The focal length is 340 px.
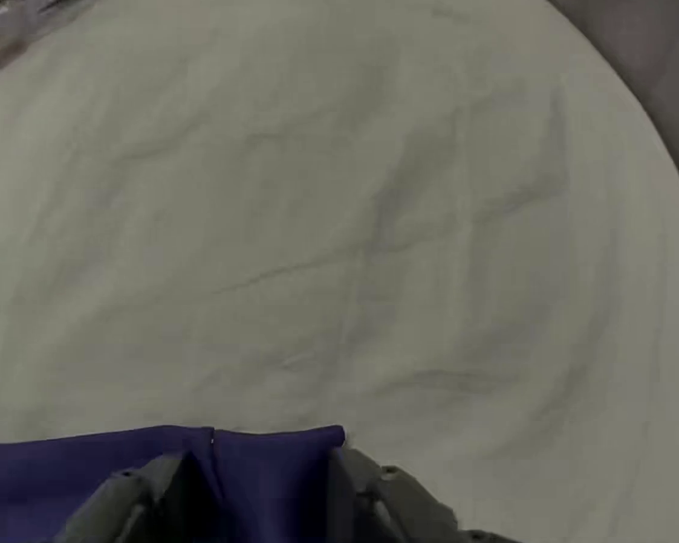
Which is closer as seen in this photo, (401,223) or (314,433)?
(314,433)

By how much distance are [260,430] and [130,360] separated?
2.20 inches

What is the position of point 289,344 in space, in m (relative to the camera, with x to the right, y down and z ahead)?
(-0.018, 0.026, 0.120)

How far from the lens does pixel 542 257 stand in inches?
5.98

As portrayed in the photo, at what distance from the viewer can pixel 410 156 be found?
6.54 inches

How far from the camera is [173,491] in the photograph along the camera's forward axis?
0.242 feet

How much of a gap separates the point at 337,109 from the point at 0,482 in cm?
24.6

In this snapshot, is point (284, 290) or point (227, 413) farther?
point (284, 290)

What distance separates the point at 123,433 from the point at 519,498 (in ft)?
0.506

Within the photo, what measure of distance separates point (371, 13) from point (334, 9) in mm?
31

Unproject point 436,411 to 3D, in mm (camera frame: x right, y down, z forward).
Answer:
(37, 49, 116)

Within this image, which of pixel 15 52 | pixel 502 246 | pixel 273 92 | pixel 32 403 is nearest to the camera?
pixel 32 403

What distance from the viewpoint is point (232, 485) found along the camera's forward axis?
95 millimetres

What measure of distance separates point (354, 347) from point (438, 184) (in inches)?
3.51

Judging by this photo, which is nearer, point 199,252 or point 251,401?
point 251,401

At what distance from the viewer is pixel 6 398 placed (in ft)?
0.297

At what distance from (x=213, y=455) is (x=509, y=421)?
0.365ft

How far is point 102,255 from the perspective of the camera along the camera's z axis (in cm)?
12.5

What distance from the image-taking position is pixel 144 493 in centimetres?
6.3

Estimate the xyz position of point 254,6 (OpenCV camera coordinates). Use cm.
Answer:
(-5.7, -23.0, 23.5)

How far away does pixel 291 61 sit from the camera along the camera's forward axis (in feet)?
0.637

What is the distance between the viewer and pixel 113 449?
93 mm

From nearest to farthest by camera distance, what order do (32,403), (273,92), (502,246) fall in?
(32,403) → (502,246) → (273,92)
